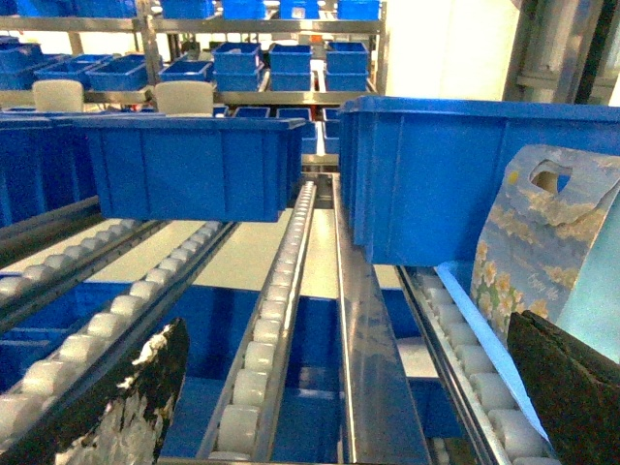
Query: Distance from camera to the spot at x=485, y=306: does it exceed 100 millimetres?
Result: yes
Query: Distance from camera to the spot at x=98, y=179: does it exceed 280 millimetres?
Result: yes
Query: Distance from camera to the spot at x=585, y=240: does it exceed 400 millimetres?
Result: no
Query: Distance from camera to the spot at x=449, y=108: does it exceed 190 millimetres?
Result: yes
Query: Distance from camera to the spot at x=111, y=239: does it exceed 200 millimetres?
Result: yes
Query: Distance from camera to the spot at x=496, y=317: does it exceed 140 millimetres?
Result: yes
